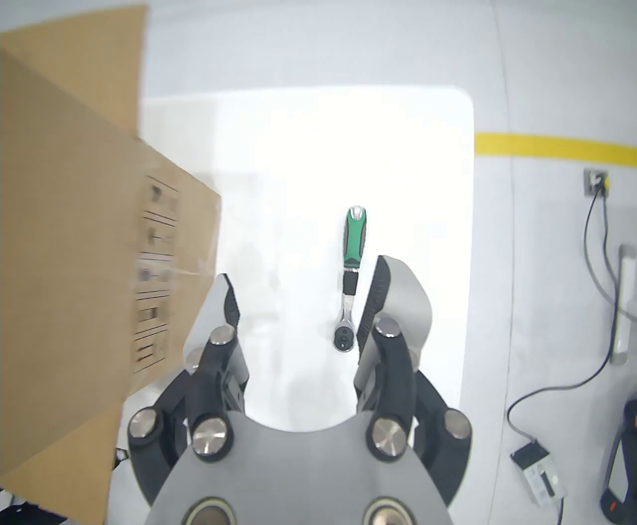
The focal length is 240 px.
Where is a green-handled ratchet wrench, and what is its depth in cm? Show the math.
Position in the image: (357, 216)
Endpoints: (342, 351), (357, 205)
Apparent span = sqrt((357 - 342)**2 + (351 - 205)**2) = 147 px
Physical span ~ 19.8 cm
Depth = focal length * physical span / apparent span = 240 * 19.8 / 147 = 32.3 cm
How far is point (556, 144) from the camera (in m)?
0.868
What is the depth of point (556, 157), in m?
0.869
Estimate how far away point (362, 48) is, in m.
0.944
